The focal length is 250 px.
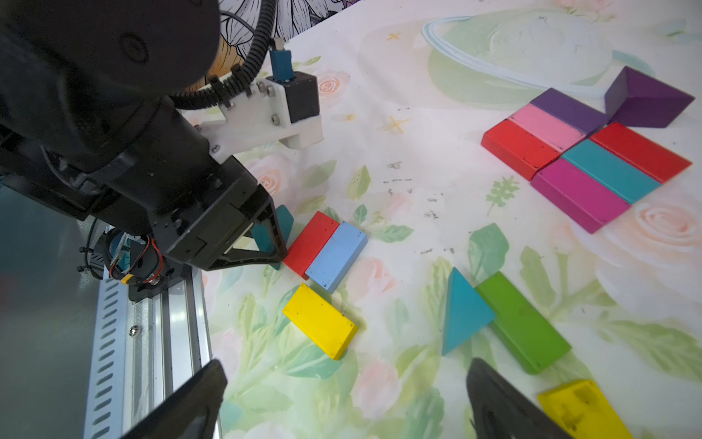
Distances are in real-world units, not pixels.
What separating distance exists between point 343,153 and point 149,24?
22.5 cm

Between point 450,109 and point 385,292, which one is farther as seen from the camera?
point 450,109

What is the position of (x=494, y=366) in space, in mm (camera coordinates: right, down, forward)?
(106, 90, 172)

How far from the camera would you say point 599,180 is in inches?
7.79

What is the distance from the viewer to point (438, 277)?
8.14 inches

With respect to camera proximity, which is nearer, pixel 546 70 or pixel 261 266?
pixel 261 266

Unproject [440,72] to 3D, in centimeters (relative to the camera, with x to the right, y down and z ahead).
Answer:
(12.3, -18.8, 31.5)

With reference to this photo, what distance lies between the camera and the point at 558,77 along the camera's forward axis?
0.269m

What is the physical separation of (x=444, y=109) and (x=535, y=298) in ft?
0.677

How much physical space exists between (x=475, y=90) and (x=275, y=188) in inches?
10.19

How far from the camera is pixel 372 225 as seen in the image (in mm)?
242

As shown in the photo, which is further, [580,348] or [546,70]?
[546,70]

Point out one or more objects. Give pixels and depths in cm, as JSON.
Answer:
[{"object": "green block", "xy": [520, 323], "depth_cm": 16.7}, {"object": "blue triangle", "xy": [465, 311], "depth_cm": 16.5}]

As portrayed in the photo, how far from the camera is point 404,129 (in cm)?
28.7

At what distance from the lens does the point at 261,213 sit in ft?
0.658

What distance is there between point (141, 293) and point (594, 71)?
0.534 meters

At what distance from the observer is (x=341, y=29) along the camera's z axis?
419 millimetres

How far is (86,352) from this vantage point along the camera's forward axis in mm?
259
